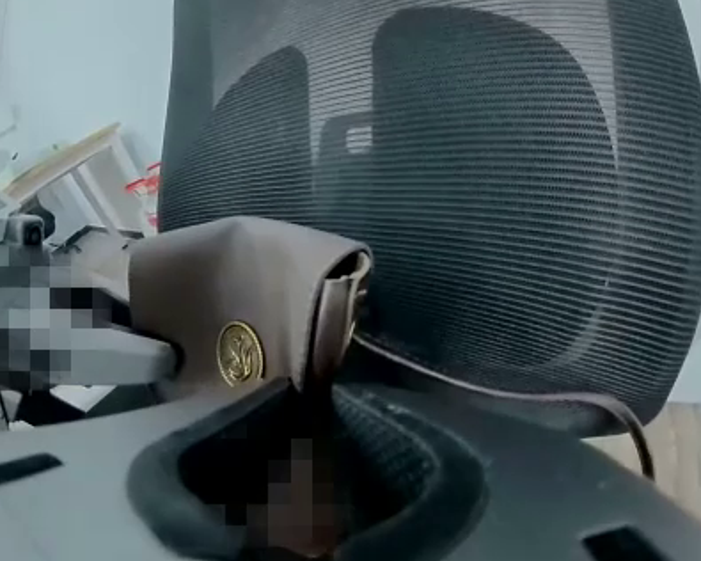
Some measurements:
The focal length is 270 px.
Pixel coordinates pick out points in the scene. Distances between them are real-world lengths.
Question: Kindly provide the distance between the spot at (513, 201) and the spot at (148, 277). A rough figure will do. Reply in plain English.
Answer: 205 mm or so.

Question: Where in the image can you see the bag?
Answer: (251, 288)

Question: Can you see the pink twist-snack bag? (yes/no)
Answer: No

